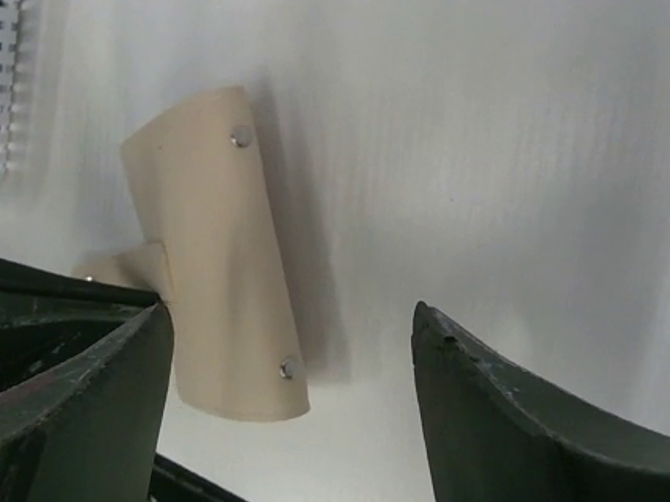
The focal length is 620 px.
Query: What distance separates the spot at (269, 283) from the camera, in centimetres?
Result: 20
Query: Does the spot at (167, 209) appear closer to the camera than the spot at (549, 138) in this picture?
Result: nope
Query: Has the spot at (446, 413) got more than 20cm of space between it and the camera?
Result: nope
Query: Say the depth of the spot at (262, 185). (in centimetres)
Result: 20
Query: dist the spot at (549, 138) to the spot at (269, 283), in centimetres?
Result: 10
